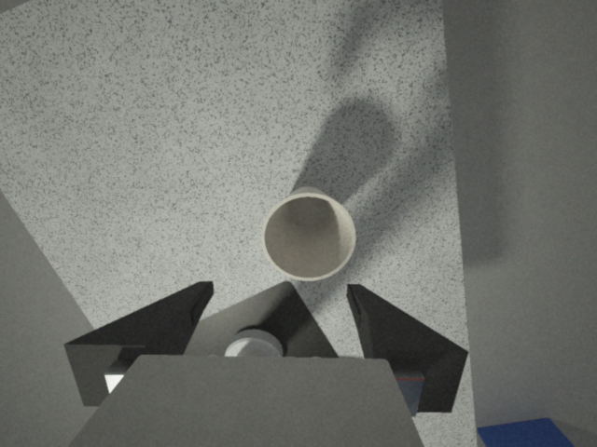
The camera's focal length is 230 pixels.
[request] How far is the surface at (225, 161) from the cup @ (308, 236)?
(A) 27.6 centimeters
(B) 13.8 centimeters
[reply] (B)
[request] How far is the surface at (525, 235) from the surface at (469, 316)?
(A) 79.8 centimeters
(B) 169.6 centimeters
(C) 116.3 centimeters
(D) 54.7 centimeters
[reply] (D)
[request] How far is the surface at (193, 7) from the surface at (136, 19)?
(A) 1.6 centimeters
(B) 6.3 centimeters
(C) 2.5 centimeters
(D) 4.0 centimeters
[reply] (B)
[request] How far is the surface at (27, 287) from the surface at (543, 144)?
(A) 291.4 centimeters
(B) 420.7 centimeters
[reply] (A)
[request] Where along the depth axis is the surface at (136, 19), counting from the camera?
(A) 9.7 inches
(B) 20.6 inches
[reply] (A)
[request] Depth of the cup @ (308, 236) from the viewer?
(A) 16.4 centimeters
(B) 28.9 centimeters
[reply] (B)
